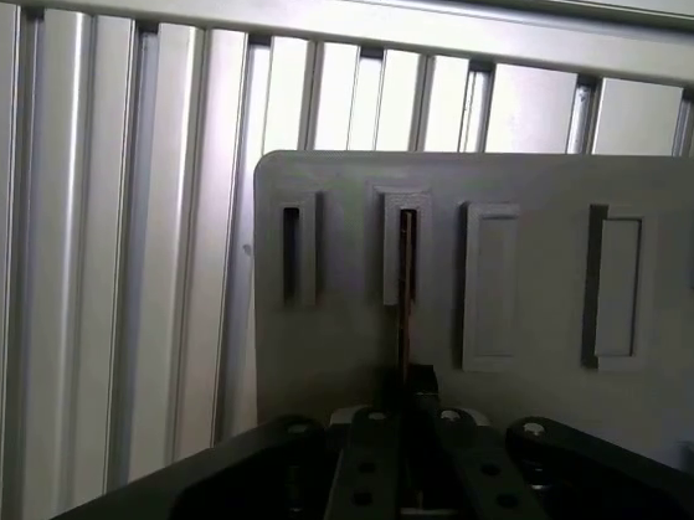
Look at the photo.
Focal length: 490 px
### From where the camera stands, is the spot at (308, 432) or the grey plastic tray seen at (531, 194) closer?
the spot at (308, 432)

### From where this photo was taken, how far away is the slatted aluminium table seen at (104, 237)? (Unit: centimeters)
18.2 centimeters

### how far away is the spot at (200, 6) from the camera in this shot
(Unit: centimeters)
17.1 centimeters

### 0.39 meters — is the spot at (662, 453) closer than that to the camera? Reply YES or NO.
YES

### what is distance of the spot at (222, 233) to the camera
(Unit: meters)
0.181 meters

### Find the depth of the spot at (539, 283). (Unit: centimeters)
17.2 centimeters

